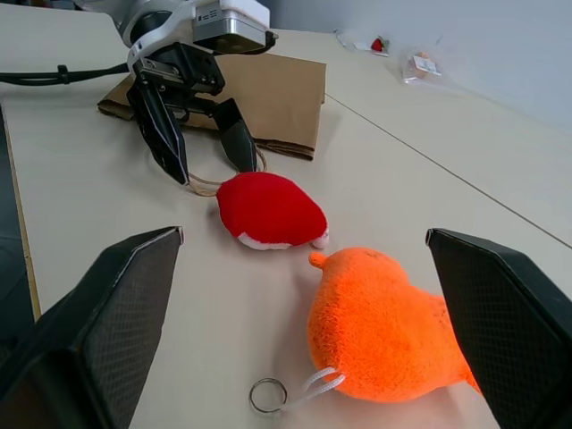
Operator: Rotate the picture 90 degrees clockwise. Does the orange plush @ x=378, y=330 end up below or above the red plush toy @ x=266, y=212?
a) above
b) below
Robot: b) below
Operator: From the camera's perspective, is 'to the right of the orange plush @ x=378, y=330' a wrong description of where the red plush toy @ x=266, y=212 is?
a) yes
b) no
Robot: a) yes
